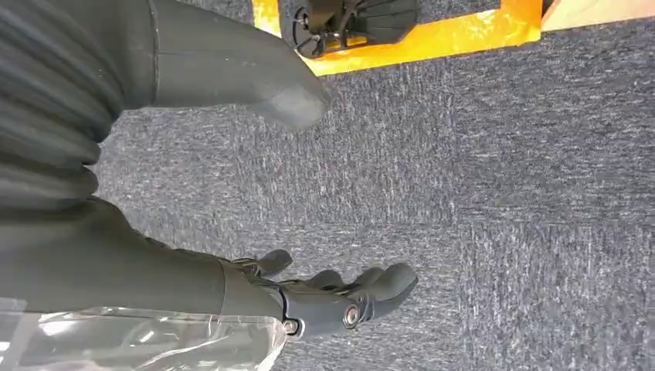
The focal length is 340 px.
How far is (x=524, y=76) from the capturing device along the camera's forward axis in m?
0.54

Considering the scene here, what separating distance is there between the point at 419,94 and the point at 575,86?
239 mm

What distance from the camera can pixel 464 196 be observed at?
612 mm

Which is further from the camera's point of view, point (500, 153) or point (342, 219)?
point (342, 219)

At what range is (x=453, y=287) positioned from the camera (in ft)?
2.13

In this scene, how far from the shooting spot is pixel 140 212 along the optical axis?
3.117 ft

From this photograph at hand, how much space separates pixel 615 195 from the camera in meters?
0.52

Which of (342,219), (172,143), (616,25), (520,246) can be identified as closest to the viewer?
(616,25)

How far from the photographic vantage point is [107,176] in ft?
3.20

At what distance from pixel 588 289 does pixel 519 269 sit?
0.355 feet

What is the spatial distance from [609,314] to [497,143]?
34.3cm

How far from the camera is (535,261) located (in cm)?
58.6

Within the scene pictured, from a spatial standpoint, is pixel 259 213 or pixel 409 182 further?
pixel 259 213

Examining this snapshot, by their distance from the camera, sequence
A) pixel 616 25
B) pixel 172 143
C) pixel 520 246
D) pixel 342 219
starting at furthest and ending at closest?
1. pixel 172 143
2. pixel 342 219
3. pixel 520 246
4. pixel 616 25

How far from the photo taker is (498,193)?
58.8cm

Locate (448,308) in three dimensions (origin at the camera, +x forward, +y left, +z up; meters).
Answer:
(0.662, -0.239, -0.239)

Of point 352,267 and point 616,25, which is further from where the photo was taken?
point 352,267

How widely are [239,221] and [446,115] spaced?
52.9 cm

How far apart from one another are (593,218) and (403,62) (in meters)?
0.41

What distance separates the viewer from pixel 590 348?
579 mm

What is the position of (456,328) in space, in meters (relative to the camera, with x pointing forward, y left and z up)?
(0.664, -0.257, -0.282)

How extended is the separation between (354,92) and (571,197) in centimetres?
41.9

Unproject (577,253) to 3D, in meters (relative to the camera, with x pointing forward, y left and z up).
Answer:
(0.559, -0.421, -0.110)
